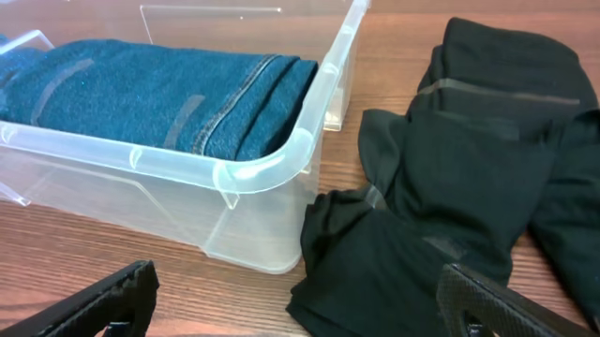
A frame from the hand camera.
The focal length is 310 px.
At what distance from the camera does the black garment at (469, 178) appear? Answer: 0.208 m.
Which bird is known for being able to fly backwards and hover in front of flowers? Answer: The hummingbird
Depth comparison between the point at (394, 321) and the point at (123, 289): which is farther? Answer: The point at (394, 321).
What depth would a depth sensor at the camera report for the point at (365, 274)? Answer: 0.196 m.
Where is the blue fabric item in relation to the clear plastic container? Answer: Inside the container
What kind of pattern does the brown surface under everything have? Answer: Wood grain
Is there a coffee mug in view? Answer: No
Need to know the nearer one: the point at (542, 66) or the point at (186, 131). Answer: The point at (186, 131).
